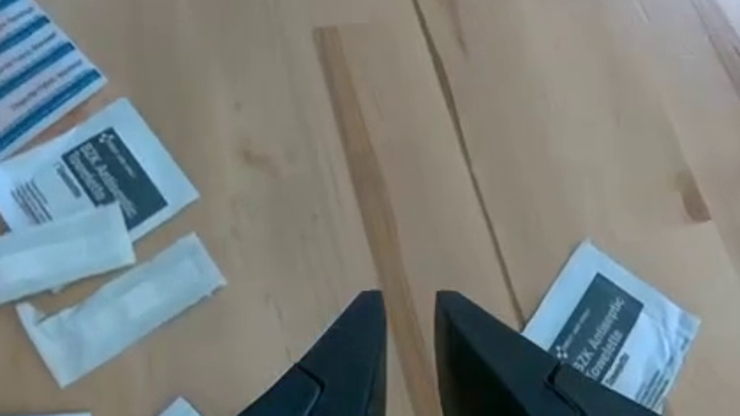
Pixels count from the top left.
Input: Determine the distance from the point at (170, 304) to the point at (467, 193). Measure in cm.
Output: 11.1 centimeters.
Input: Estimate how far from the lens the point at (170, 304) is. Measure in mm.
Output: 189 millimeters.
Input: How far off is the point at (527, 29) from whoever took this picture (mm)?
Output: 236 millimeters.
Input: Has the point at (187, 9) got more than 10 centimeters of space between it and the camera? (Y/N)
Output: Y.
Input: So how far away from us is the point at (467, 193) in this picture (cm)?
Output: 21.1 centimeters.
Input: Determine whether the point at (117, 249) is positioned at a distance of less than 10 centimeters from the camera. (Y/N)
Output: N.
